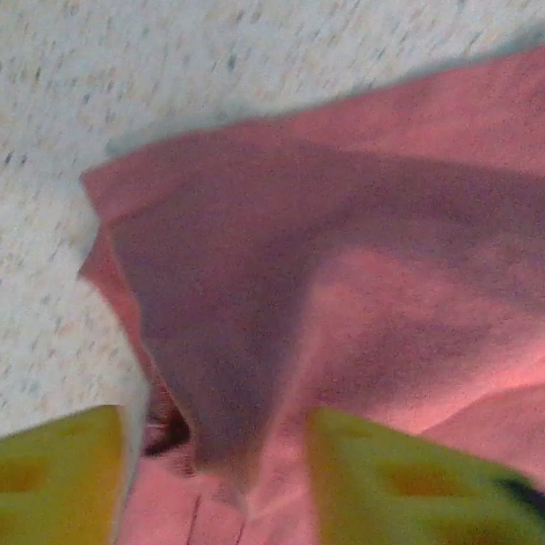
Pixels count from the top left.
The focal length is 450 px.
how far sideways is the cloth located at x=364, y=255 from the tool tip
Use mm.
right by 55 mm

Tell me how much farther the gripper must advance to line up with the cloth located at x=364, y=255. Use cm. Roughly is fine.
8 cm

